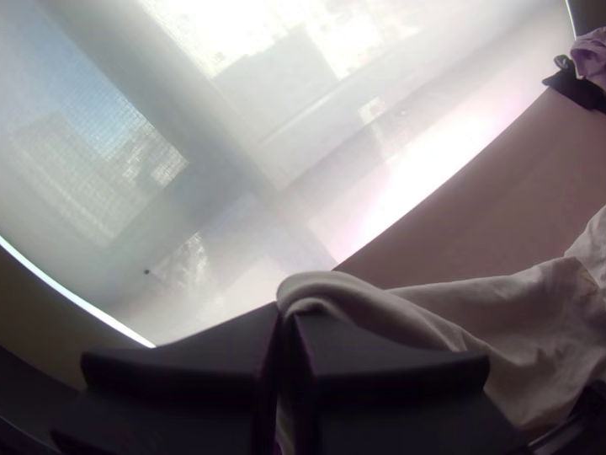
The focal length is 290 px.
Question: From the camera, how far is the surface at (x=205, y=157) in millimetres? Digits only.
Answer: 498

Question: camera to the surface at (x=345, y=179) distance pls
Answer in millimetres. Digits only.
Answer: 603

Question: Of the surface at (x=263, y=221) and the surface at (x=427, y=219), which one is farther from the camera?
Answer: surface at (x=263, y=221)

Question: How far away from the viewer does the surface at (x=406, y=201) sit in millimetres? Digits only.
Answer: 677

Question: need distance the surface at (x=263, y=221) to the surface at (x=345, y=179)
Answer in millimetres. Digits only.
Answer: 193

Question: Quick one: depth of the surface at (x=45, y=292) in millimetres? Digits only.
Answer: 525

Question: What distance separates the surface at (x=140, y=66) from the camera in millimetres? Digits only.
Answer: 376

